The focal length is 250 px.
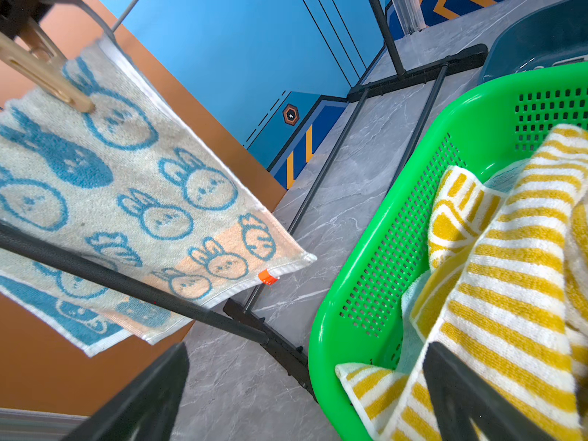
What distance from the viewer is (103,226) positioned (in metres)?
0.243

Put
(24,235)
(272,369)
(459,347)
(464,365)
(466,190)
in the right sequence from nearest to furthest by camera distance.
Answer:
1. (464,365)
2. (459,347)
3. (24,235)
4. (466,190)
5. (272,369)

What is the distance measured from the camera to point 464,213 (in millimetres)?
268

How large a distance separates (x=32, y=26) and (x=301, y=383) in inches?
14.96

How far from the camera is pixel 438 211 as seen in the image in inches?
10.65

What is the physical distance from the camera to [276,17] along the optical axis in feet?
1.734

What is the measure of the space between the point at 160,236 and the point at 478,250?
0.935 ft

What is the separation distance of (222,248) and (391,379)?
0.642ft

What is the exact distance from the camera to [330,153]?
0.581m

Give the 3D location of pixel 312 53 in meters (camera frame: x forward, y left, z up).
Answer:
(0.590, -0.047, 0.378)

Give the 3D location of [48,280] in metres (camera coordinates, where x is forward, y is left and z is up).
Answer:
(0.256, 0.238, -0.055)

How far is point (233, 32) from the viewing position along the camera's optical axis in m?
0.491

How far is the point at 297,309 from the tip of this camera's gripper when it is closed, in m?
0.329

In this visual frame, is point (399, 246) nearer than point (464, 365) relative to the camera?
No

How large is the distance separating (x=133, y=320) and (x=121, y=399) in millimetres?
292

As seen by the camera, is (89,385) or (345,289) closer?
(345,289)

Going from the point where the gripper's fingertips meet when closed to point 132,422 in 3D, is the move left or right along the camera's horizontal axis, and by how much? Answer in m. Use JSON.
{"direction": "left", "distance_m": 0.047}

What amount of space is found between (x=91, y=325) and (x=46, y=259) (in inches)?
4.48

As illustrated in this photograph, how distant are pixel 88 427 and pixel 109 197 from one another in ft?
0.698

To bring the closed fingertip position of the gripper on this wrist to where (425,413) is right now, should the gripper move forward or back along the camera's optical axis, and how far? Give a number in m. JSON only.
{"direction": "forward", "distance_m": 0.061}

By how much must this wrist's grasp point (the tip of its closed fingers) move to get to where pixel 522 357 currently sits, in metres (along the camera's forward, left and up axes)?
(0.033, -0.119, -0.021)

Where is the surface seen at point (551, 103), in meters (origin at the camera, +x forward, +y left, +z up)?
(0.242, -0.271, 0.115)

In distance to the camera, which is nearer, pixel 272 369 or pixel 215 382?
pixel 272 369

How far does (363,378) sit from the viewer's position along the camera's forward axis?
0.211m

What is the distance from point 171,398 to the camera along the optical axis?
86 mm

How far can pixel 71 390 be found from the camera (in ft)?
1.626

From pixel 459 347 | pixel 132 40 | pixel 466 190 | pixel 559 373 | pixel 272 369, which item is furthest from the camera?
pixel 132 40
